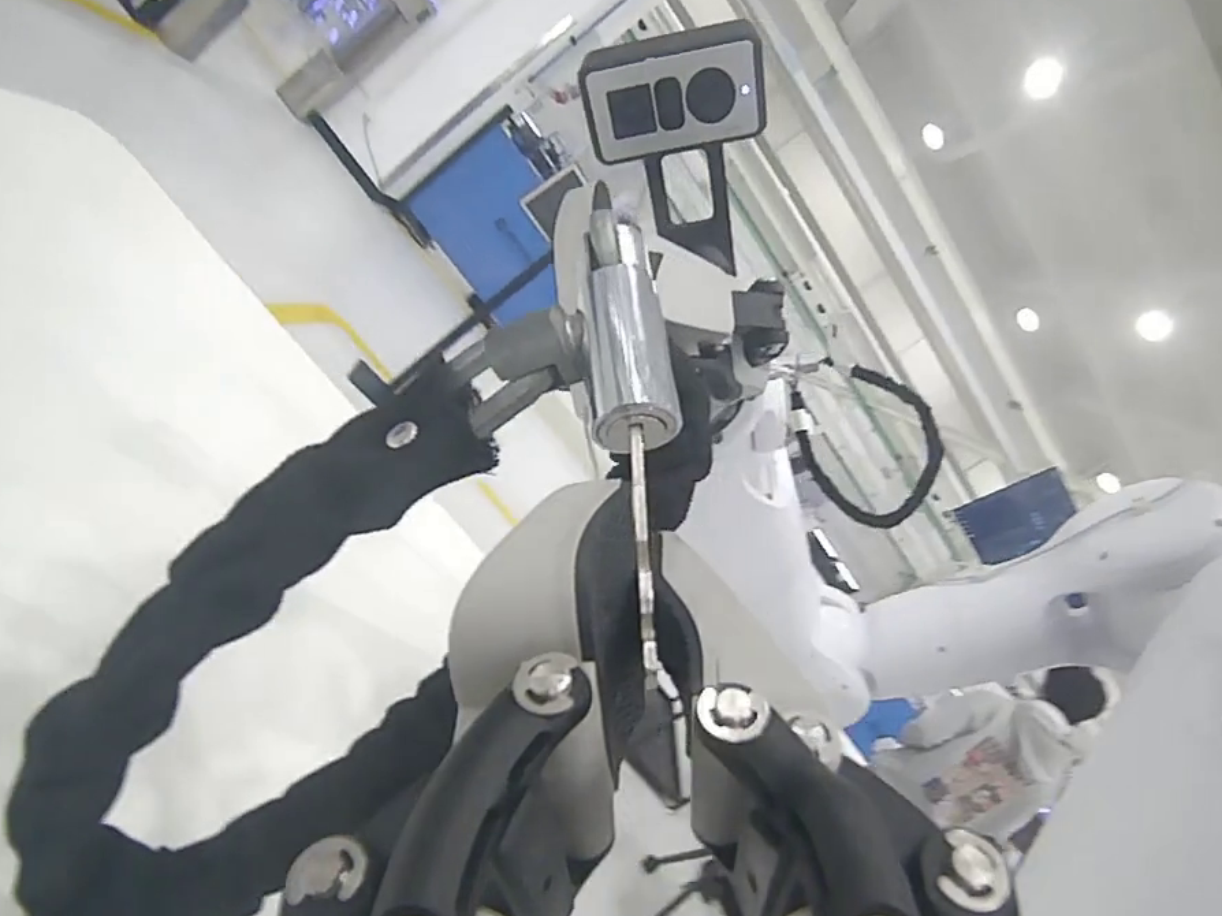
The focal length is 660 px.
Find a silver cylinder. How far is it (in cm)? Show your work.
Location: (623, 316)
Endpoints: (585, 333), (665, 327)
Apparent size = √((665 - 585)² + (333 - 327)²) = 80 px
True size ≈ 1.6 cm
Depth = focal length · true size / apparent size = 660 · 1.6 / 80 = 13.2 cm
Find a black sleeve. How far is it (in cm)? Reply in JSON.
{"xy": [350, 466], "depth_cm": 15.4}
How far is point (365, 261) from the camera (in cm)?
350.4
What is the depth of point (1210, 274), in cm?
387.8
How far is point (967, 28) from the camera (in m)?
3.976
